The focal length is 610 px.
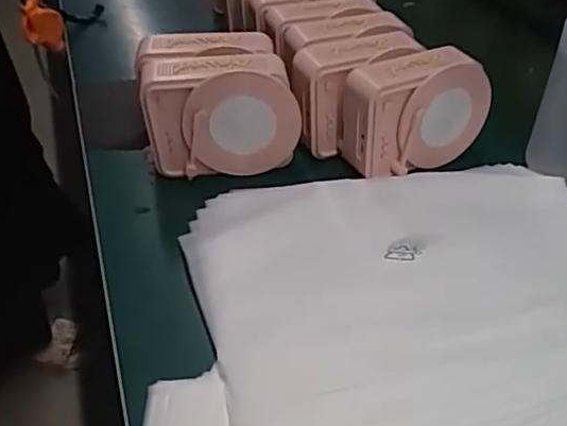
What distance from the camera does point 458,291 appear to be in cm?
42.9

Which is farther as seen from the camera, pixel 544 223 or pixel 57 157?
pixel 57 157

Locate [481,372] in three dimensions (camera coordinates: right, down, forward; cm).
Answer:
(12.5, 10.1, 36.6)

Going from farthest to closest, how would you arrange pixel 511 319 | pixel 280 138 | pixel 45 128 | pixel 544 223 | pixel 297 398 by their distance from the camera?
pixel 45 128
pixel 280 138
pixel 544 223
pixel 511 319
pixel 297 398

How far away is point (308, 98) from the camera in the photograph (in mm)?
574

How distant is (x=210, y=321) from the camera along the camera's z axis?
0.432 m

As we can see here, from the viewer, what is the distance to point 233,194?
0.564 meters

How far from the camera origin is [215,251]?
49.3 cm

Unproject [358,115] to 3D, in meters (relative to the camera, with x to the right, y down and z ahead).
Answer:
(0.067, -0.085, 0.538)

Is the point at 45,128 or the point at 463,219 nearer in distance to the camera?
the point at 463,219

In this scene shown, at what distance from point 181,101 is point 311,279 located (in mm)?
199

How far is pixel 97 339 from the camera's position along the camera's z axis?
1348 mm

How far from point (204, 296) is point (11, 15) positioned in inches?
39.78

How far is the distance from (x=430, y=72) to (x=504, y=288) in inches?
8.11

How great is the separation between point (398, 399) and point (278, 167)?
29.0cm

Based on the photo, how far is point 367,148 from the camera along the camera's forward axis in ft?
1.818

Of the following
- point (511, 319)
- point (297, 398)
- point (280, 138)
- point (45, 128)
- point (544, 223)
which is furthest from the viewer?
point (45, 128)

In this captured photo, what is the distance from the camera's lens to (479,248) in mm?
471

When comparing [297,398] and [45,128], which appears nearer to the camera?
[297,398]

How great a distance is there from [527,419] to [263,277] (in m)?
0.214

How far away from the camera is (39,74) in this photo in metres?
1.247

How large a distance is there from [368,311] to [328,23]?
0.334 metres

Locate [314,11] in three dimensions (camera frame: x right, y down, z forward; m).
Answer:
(0.035, -0.212, 0.665)
